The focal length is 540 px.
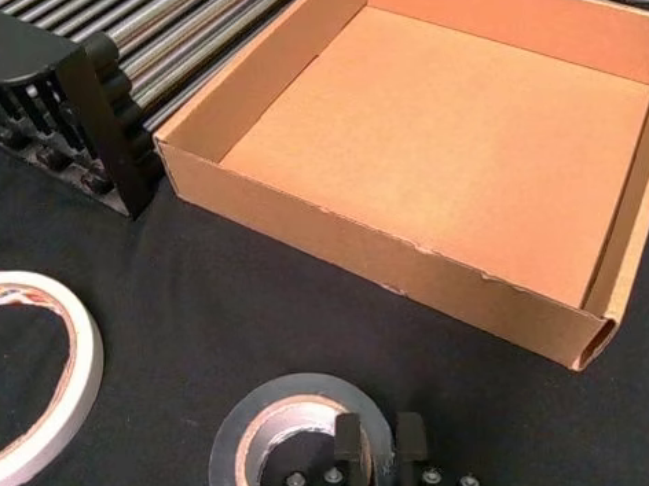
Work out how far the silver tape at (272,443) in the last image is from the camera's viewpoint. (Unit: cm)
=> About 18.9 cm
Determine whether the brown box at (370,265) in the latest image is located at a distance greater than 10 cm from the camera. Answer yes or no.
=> Yes
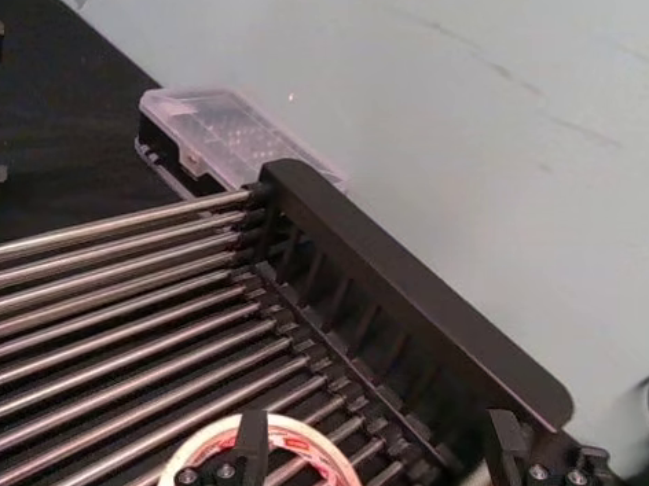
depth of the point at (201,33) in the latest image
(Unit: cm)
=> About 51.4 cm
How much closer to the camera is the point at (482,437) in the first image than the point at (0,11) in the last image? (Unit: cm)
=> 41.0 cm
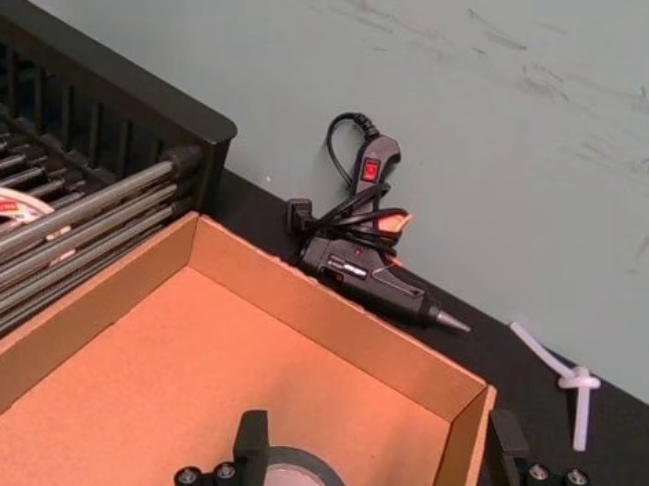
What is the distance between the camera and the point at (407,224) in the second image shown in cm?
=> About 39.9 cm
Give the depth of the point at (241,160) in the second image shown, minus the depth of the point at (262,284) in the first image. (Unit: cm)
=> 16.5 cm
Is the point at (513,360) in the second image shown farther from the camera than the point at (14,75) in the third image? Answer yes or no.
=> No
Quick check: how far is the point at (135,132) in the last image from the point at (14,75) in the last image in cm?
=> About 9.2 cm
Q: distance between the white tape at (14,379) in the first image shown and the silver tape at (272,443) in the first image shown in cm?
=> About 11.0 cm
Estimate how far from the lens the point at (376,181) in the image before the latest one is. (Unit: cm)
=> About 41.0 cm
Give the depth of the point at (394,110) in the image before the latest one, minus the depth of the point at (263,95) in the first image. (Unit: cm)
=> 8.2 cm
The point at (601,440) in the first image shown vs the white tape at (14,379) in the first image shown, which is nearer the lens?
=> The point at (601,440) in the first image shown
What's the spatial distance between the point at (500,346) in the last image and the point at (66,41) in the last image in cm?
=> About 34.2 cm
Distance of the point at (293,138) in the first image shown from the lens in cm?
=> About 29.3 cm
